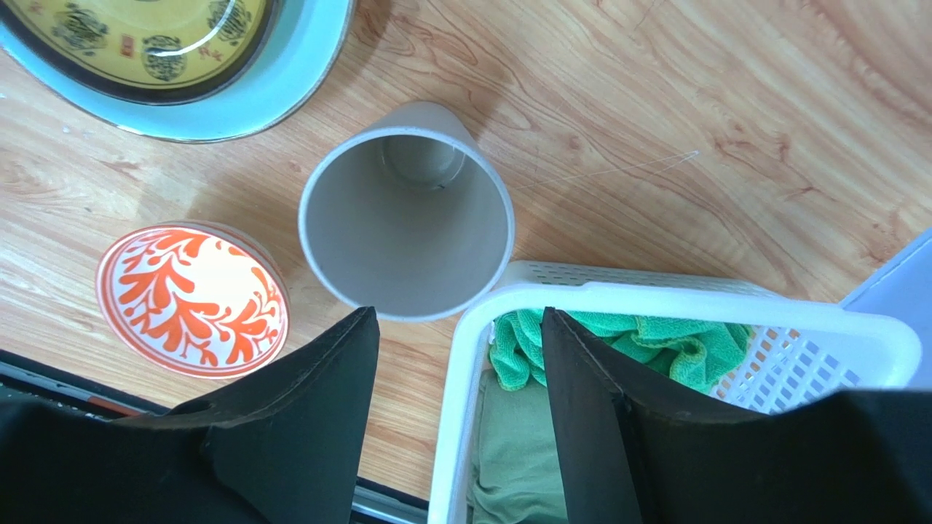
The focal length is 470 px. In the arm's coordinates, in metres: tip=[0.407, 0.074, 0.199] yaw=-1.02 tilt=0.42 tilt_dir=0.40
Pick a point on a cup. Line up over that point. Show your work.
Cup: pixel (405, 213)
Spot straight below the gripper: (443, 163)
Offset right in the picture ≈ -0.026 m
Offset up in the picture ≈ -0.023 m
Picture right, in the arm's axes = (cos(yaw), sin(yaw)) = (cos(-1.02), sin(-1.02)) = (0.523, -0.852)
Picture up, in the arm's axes = (-sin(yaw), cos(yaw)) = (0.852, 0.523)
Move = offset right × picture right + offset up × picture up = -0.026 × (0.523, -0.852) + (-0.023) × (0.852, 0.523) = (-0.033, 0.010) m
New position = tip + move = (0.407, 0.074) + (-0.033, 0.010) = (0.374, 0.084) m
Distance to move = √((-0.033)² + 0.010²) = 0.034 m
Lined up already (within 0.02 m)? 0.034 ≥ 0.02, so no
